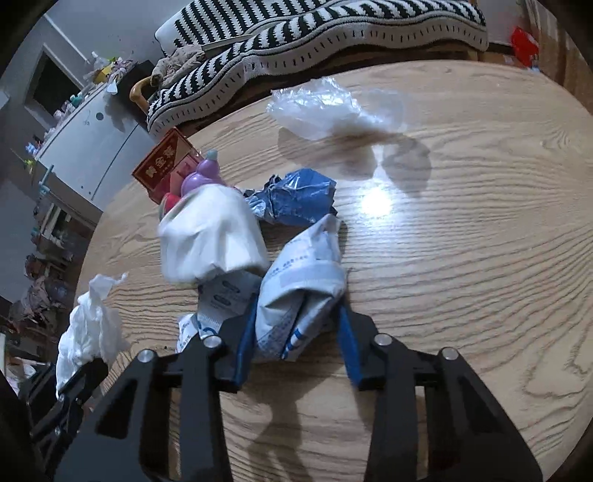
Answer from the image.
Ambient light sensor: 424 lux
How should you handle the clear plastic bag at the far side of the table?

Pinch a raised fold of it gently and lift slowly, since it is thin and light and could slip or tear.

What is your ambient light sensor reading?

My ambient light sensor reads 424 lux.

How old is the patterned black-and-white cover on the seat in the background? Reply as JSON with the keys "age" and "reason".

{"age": null, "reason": "I can't tell the age of the cover from a photo."}

Estimate how far the spot at <220, 270> lies from the spot at <390, 176> in the physical scene. (Unit: meters)

The estimated distance from the spot at <220, 270> to the spot at <390, 176> is 0.137m.

Distance from camera to the spot at <463, 241>: does it exceed 0.06m? Reply YES or NO.

YES

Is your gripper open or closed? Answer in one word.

Open

Under 0.085m from the camera, the blue wrapper at <297, 200>? Reply YES or NO.

NO

